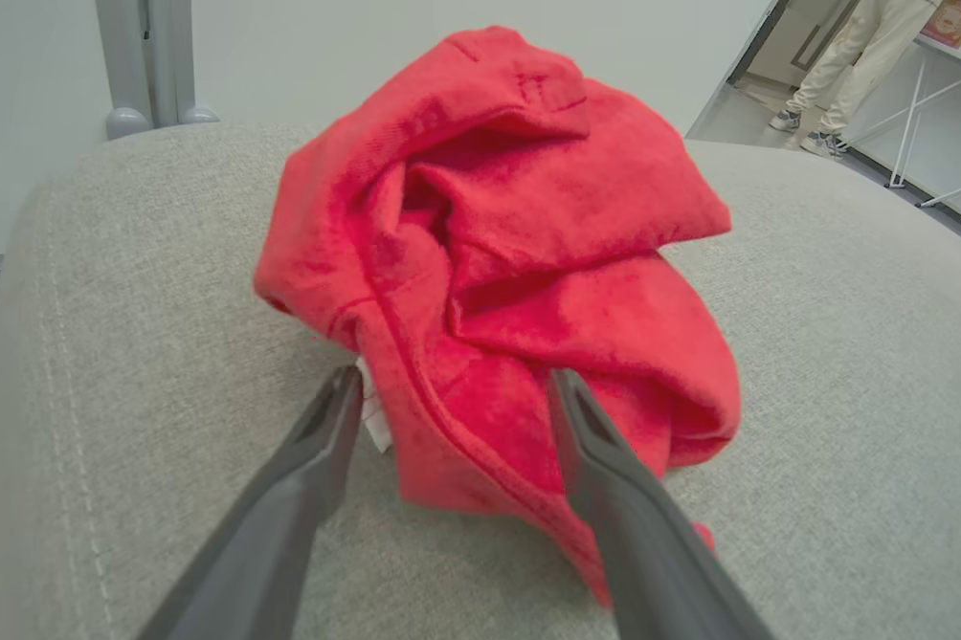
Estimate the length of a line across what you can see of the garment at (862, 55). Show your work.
Physical span: about 32.2 cm
Endpoints: (836, 36), (886, 74)
Span in pixels = sqrt((886 - 836)^2 + (74 - 36)^2) = 63 px
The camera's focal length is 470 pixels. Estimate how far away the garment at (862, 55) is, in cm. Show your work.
Depth = focal length * physical span / span in pixels = 470 * 32.2 / 63 = 240.2 cm
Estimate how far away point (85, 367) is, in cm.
17.0
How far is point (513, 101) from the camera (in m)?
0.123
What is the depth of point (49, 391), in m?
0.169
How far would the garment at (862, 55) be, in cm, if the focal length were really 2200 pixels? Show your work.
Depth = focal length * physical span / span in pixels = 2200 * 32.2 / 63 = 1124.4 cm
